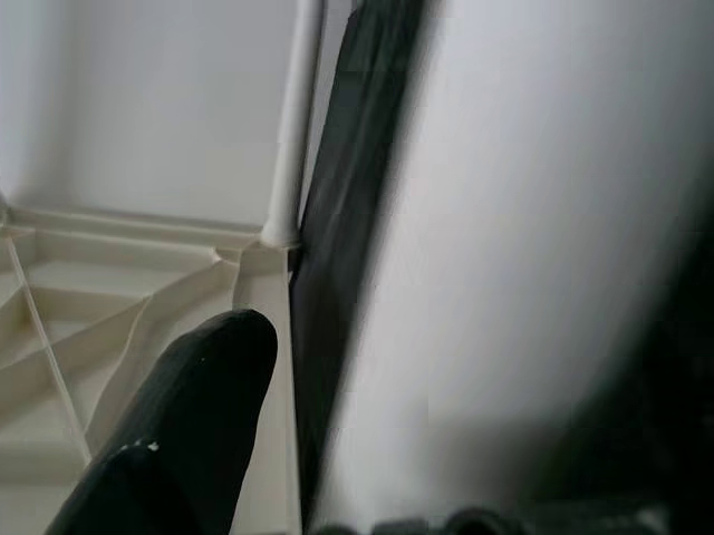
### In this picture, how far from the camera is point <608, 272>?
approximately 0.067 metres

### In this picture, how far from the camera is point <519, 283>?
approximately 0.066 metres

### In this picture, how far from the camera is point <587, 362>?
approximately 0.072 metres

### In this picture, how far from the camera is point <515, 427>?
approximately 0.071 metres

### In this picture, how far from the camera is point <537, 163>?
approximately 0.061 metres

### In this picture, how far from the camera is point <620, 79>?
approximately 0.078 metres

